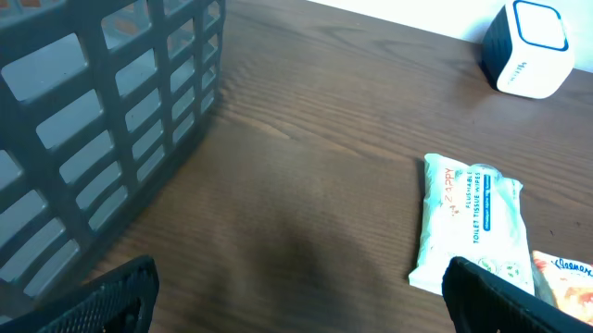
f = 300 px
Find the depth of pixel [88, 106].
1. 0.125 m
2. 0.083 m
1. 0.125 m
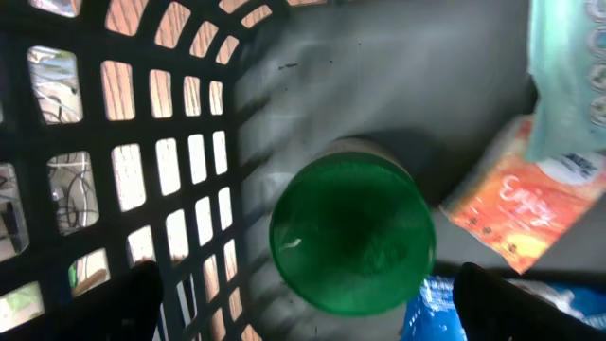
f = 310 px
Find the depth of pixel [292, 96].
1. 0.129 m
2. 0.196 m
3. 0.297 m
2. 0.196 m
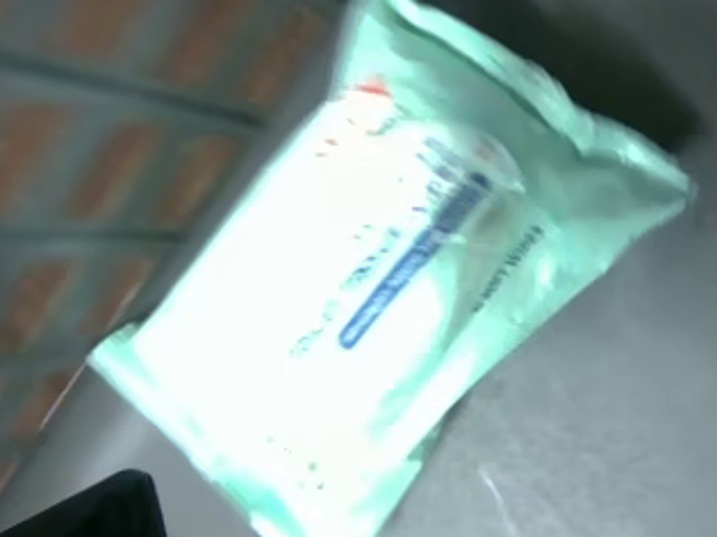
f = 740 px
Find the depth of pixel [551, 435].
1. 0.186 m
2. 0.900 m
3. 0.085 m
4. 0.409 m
1. 0.186 m
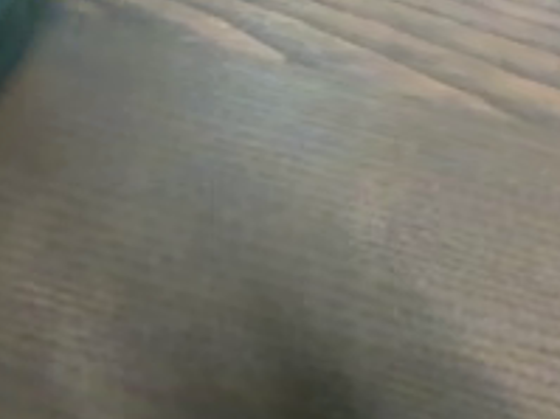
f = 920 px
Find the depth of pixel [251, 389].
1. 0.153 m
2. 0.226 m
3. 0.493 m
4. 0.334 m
2. 0.226 m
